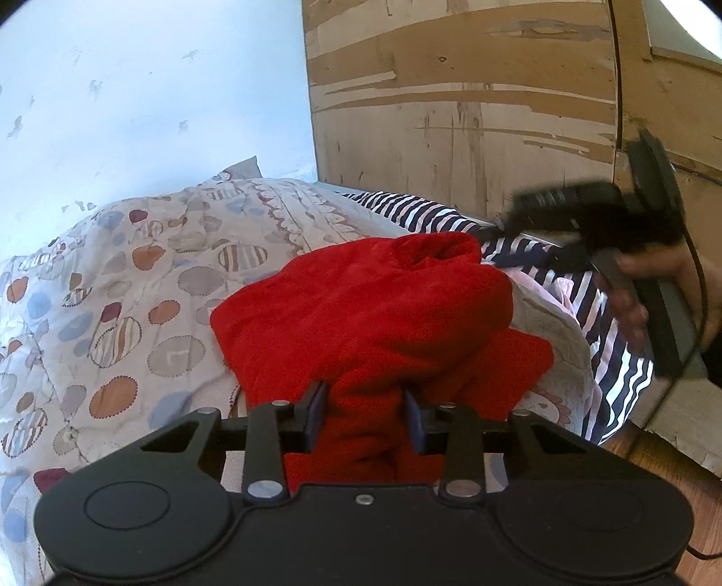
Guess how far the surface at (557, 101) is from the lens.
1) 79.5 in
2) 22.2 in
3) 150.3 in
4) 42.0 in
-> 2)
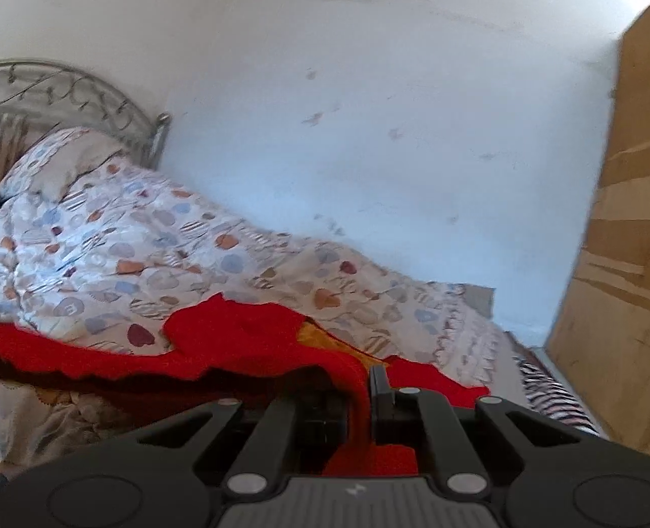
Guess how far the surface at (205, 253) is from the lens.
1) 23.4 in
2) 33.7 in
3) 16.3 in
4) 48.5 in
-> 2)
